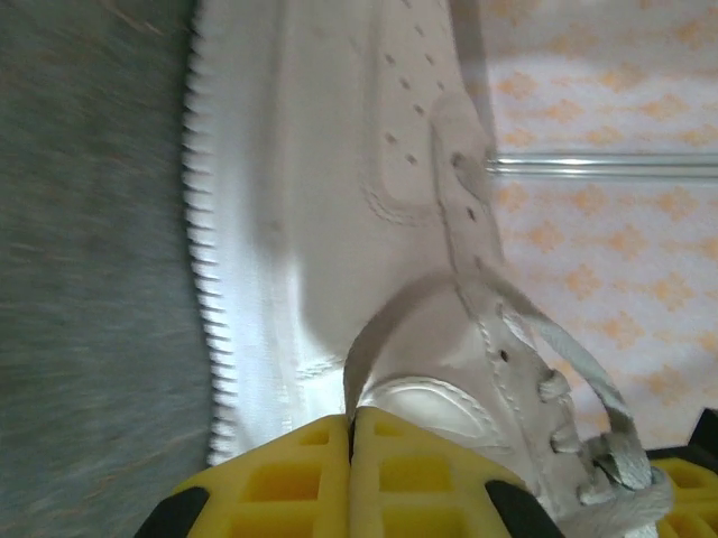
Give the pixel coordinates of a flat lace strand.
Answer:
(387, 319)

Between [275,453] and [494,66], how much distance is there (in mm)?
612

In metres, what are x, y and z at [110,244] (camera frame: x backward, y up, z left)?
(-0.100, 0.006, 0.055)

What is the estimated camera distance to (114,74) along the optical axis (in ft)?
0.316

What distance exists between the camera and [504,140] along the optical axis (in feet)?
2.437

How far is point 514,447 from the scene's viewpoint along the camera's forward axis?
0.122 metres

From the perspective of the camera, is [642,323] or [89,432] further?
[642,323]

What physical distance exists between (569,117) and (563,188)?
0.152 meters

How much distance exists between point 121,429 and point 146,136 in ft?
0.236

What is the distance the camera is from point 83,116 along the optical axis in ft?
0.298

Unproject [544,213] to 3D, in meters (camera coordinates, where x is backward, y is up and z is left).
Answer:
(-0.768, 0.099, -0.334)

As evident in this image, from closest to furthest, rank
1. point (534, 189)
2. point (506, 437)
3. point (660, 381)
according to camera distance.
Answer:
point (506, 437)
point (660, 381)
point (534, 189)

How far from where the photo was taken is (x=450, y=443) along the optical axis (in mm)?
75

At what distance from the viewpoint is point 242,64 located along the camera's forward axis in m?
0.120

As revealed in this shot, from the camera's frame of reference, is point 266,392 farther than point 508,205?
No

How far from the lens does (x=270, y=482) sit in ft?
0.238

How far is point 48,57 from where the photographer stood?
0.274 ft

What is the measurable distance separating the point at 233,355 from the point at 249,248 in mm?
34
